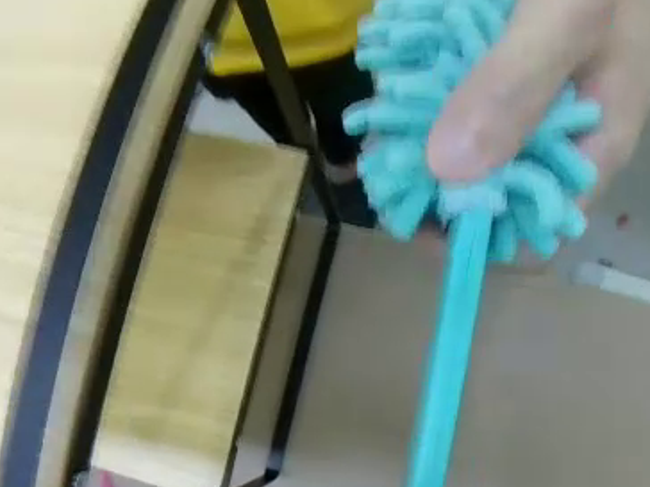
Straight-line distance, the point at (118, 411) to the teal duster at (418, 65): 0.28 meters.
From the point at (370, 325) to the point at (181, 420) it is 0.19 meters.
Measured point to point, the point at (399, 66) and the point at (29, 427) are 0.14 meters apart.
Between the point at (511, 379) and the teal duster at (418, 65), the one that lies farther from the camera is the point at (511, 379).
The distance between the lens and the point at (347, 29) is 0.56 meters.
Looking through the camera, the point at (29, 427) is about 0.17 meters away.
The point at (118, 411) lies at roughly 0.35 meters from the camera.
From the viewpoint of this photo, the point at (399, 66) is 0.16 meters away.
